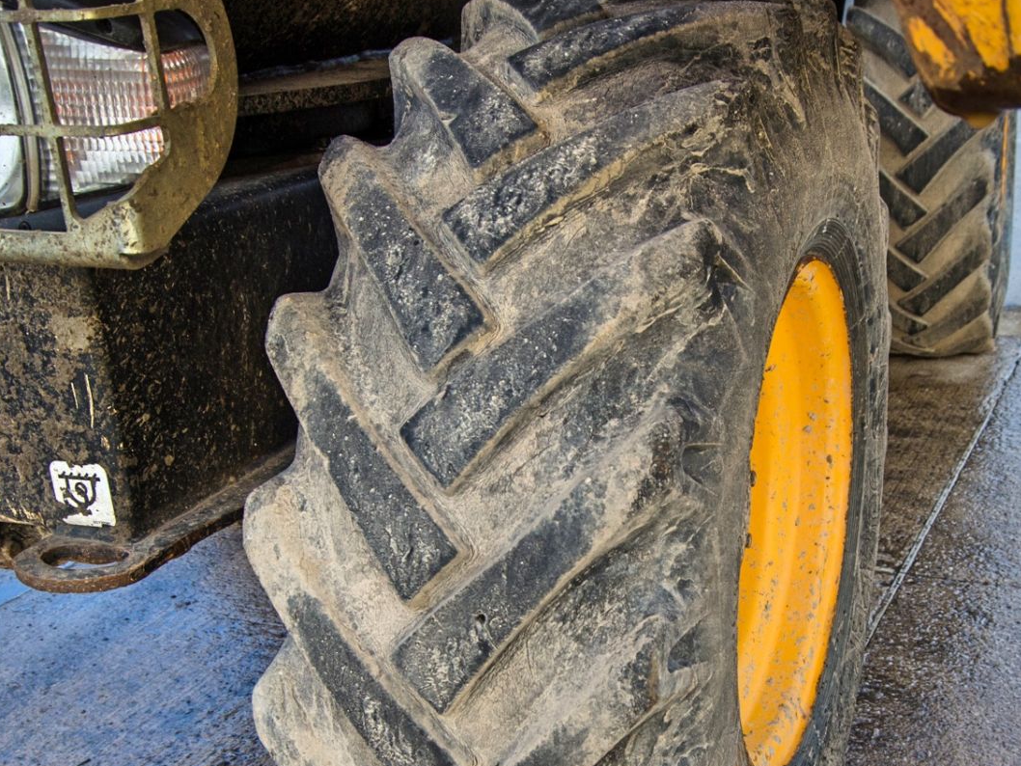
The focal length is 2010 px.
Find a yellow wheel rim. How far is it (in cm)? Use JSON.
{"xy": [795, 518], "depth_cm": 192.7}
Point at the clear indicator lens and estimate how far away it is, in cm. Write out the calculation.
Position in the image: (112, 103)
Endpoints: (43, 190), (188, 45)
Size in the image = √((188 − 43)² + (190 − 45)²) = 205 px
Real size ≈ 14.5 cm
Distance from the camera = focal length × real size ÷ size in the image = 2010 × 14.5 ÷ 205 = 142.2 cm
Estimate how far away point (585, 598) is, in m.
1.38
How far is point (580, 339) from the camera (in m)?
1.36
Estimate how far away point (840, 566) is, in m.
1.92
